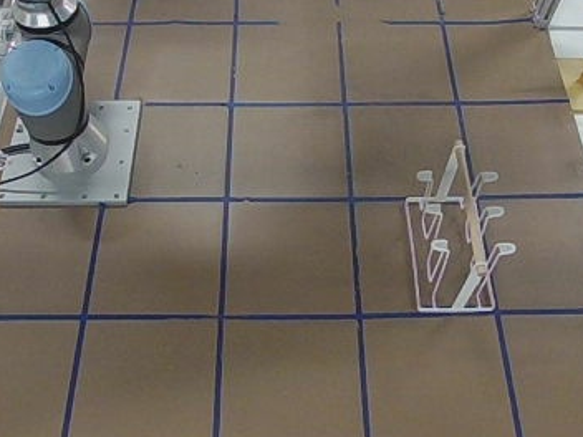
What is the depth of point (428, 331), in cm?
104.4
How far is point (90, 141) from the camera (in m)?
1.163
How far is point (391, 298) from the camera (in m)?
1.078
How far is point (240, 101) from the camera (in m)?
1.300
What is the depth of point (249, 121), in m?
1.275
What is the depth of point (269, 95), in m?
1.308
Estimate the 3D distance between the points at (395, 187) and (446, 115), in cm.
21.8
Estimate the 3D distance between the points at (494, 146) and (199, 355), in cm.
71.3
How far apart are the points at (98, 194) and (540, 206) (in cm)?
84.7
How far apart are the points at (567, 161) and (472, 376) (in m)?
0.502
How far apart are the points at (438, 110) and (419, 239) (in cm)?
32.6
